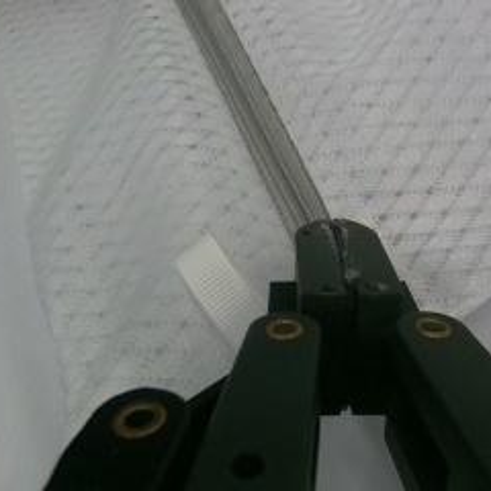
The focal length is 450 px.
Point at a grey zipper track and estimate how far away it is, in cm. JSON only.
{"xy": [256, 123], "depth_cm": 13.6}
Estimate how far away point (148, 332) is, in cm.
10.2
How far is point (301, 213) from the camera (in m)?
0.11
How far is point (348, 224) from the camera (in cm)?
9.5
